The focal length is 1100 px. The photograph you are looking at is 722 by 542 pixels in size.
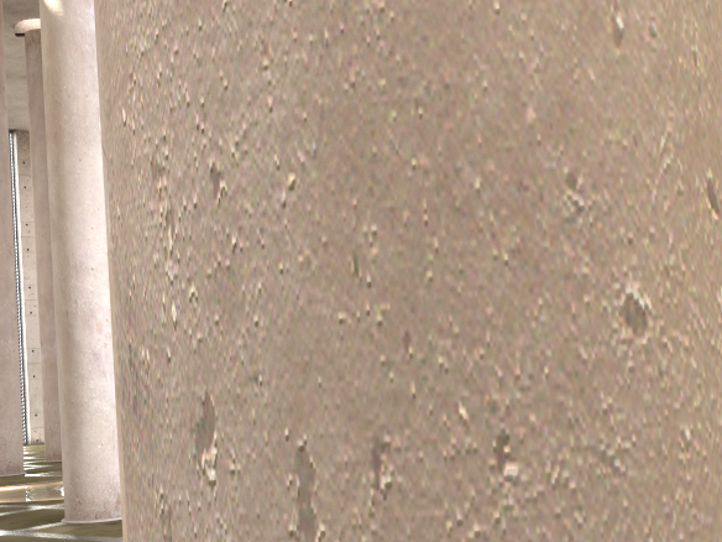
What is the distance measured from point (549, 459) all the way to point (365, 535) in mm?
184

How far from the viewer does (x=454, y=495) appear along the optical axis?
1013 millimetres

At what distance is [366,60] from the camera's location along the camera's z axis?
1058 millimetres

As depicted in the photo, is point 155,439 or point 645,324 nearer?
point 645,324

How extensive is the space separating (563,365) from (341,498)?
0.24m

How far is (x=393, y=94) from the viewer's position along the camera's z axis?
105 centimetres

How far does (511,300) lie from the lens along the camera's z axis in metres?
1.03

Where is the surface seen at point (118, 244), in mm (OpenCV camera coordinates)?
(-286, -31, 1274)

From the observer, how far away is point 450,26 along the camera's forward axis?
3.47 feet

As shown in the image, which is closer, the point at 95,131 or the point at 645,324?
the point at 645,324

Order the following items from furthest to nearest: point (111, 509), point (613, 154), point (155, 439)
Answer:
1. point (111, 509)
2. point (155, 439)
3. point (613, 154)

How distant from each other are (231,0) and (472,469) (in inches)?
20.5

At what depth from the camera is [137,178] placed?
1.21 metres

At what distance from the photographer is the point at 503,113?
1.05 metres

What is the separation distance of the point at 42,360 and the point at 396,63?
2546 centimetres

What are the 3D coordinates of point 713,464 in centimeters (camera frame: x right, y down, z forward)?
(35, 19, 110)

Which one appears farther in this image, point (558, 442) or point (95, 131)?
point (95, 131)

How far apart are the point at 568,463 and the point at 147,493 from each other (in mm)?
461

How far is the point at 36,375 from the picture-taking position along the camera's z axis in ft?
117

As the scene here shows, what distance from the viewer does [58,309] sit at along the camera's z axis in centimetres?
1292

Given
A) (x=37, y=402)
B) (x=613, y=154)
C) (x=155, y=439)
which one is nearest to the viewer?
(x=613, y=154)

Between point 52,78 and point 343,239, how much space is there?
12.8 m

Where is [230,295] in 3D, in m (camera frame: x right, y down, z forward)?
(-0.13, 0.02, 1.09)
